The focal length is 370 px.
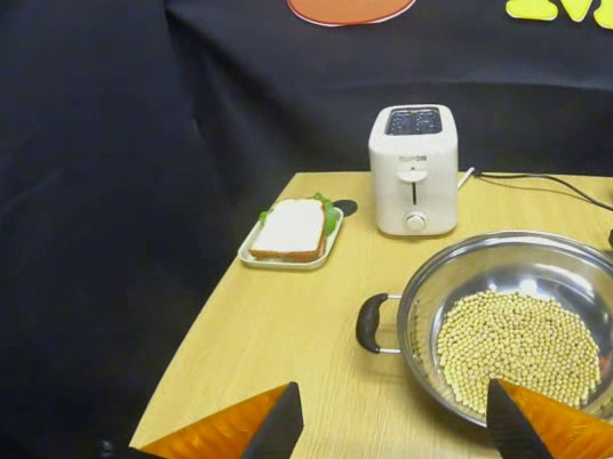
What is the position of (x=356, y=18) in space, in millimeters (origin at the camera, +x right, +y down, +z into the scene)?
(68, -469, 605)

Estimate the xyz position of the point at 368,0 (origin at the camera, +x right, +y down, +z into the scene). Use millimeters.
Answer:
(86, -503, 573)

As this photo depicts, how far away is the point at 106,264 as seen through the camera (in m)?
0.684

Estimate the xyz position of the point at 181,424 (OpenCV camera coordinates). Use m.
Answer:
(-0.144, 0.221, 0.316)

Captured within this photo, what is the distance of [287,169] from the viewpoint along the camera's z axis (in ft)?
2.842

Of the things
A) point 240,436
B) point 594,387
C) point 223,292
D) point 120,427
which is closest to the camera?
point 240,436

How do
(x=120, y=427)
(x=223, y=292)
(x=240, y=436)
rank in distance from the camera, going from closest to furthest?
(x=240, y=436)
(x=223, y=292)
(x=120, y=427)

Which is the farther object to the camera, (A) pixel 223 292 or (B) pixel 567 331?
(A) pixel 223 292

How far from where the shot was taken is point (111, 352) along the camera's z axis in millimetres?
686

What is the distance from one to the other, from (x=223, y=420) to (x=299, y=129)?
0.755 m

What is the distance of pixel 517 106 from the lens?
23.81 inches

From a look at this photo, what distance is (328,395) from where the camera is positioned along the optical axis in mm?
318

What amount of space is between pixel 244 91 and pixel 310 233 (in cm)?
46.8

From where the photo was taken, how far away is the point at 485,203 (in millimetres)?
531

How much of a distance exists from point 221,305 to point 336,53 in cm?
57.0

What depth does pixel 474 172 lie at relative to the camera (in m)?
0.622

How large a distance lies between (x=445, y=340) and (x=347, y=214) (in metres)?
0.308

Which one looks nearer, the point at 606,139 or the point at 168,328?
the point at 606,139

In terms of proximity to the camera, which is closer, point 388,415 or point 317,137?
point 388,415

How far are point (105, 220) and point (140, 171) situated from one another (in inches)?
5.50

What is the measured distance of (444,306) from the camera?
354 mm

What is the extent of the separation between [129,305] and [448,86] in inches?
33.17

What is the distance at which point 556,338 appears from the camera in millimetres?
287
